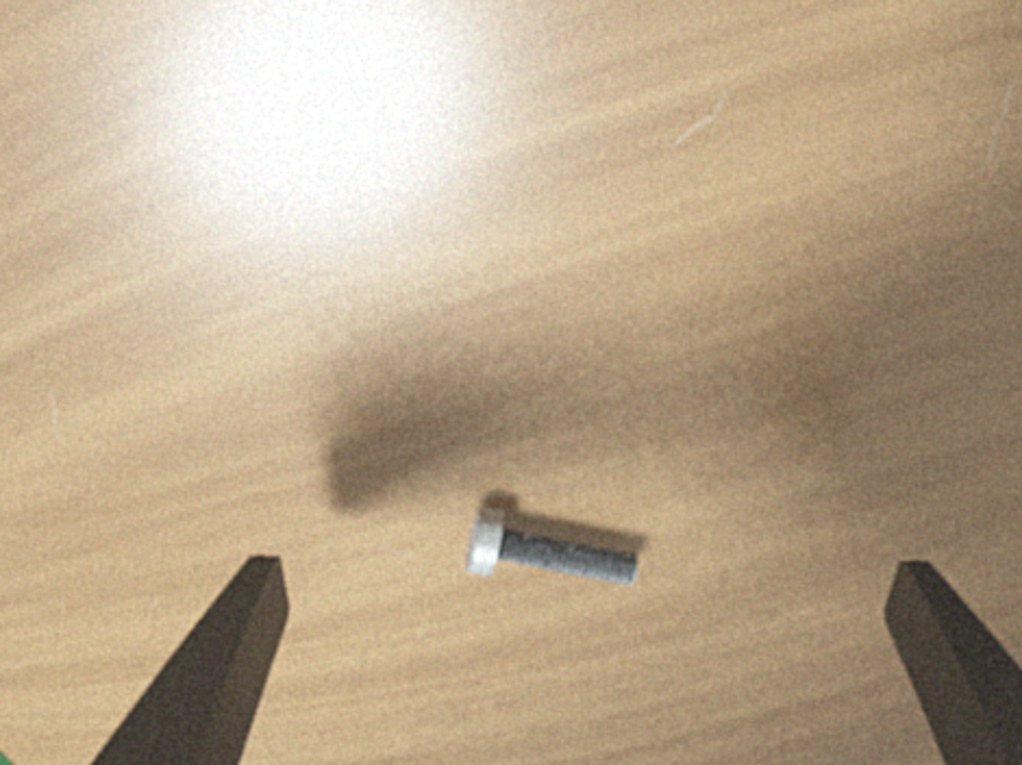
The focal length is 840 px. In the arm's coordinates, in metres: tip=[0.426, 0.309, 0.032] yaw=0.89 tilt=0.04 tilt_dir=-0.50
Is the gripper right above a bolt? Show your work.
Bolt: at (542, 553)
Where the gripper would land: (588, 500)
Offset right in the image ≈ -0.007 m
Offset up in the image ≈ -0.006 m
Image right, in the arm's axes = (cos(yaw), sin(yaw)) = (cos(0.89), sin(0.89)) = (0.629, 0.777)
Image up, in the arm's axes = (-sin(yaw), cos(yaw)) = (-0.777, 0.629)
Move = offset right × image right + offset up × image up = -0.007 × (0.629, 0.777) + (-0.006) × (-0.777, 0.629) = (0.000, -0.009) m
Goal = tip + move = (0.426, 0.309) + (0.000, -0.009) = (0.426, 0.300) m
Length of the move = √(0.000² + (-0.009)²) = 0.009 m
Lined up (within 0.02 m)? 0.009 < 0.02, so yes
